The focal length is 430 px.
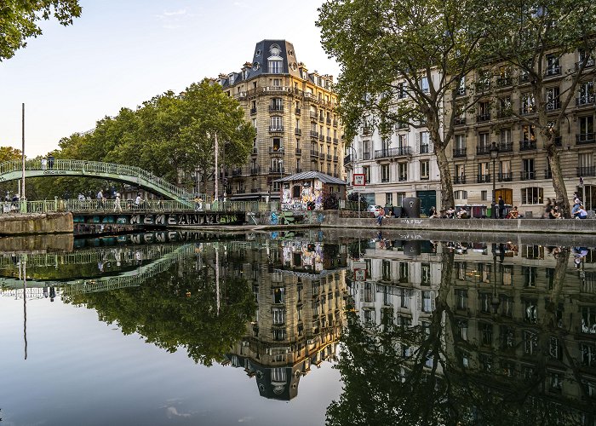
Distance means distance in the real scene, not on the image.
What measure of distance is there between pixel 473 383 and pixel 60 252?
62.6 feet

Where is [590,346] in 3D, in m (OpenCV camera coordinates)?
(3.28, 1.50, 4.86)

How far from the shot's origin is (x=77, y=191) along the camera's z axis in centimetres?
5991

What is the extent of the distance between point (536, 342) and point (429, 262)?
25.8ft

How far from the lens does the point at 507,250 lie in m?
16.6

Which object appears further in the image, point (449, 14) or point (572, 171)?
point (572, 171)

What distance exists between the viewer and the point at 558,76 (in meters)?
39.7

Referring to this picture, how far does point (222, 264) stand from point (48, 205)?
26.0 metres

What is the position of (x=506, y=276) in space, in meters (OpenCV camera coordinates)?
(4.78, 1.46, 9.95)

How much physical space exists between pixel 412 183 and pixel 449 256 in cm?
3704

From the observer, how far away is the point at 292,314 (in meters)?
6.85

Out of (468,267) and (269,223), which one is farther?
(269,223)

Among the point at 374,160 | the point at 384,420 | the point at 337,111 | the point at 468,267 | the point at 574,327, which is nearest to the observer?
the point at 384,420

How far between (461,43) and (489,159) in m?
16.8

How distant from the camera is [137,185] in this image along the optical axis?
40.5m

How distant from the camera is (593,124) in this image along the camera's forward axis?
125 feet

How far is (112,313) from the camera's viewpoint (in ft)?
23.5

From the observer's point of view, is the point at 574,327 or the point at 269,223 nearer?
the point at 574,327

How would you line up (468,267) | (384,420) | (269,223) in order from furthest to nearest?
(269,223)
(468,267)
(384,420)

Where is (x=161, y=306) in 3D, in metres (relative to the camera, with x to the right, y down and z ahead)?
(-2.30, 1.57, 7.30)

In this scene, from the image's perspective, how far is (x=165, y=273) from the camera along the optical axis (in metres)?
11.3

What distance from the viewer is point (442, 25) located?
90.4 feet

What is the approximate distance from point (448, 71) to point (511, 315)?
31.9m
